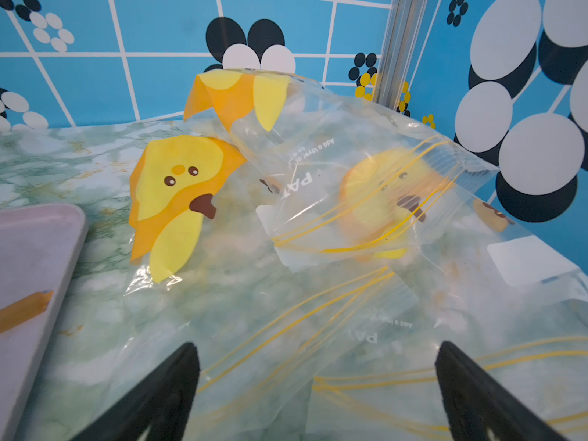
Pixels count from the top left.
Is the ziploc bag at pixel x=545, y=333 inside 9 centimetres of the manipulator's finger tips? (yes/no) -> No.
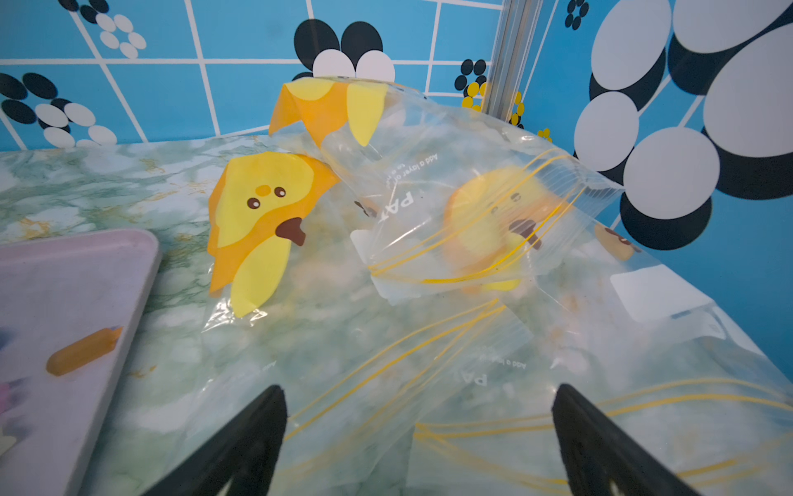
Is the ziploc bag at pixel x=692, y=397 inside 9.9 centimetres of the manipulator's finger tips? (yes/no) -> No.
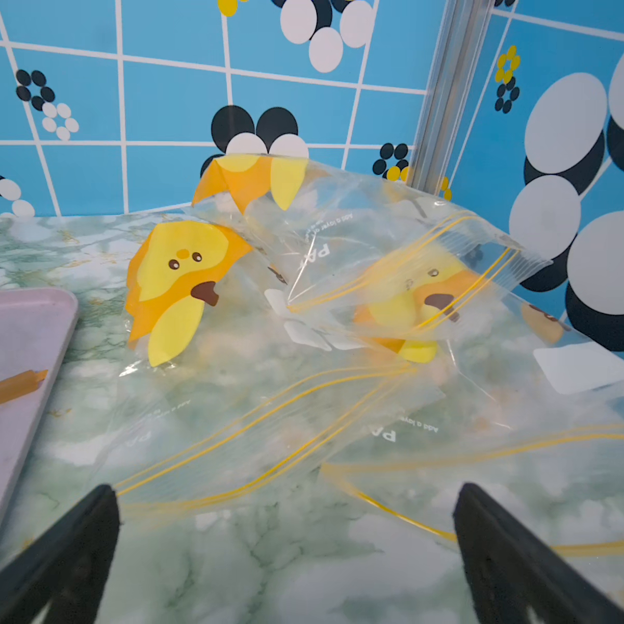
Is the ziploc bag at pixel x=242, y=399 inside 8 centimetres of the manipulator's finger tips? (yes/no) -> No.
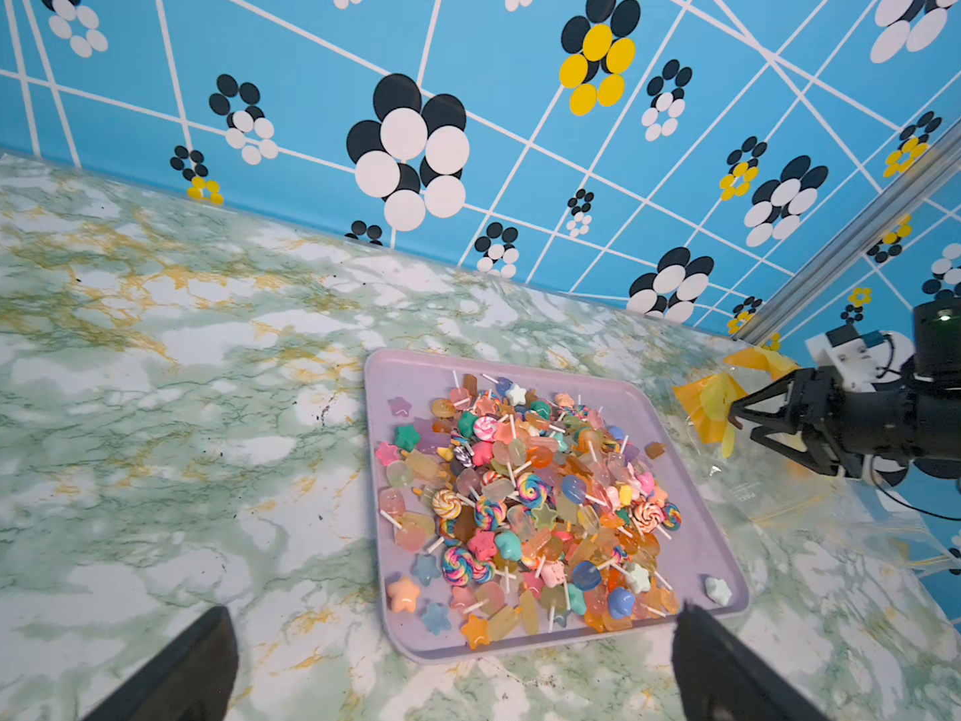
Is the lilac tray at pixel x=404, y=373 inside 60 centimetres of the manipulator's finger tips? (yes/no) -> Yes.
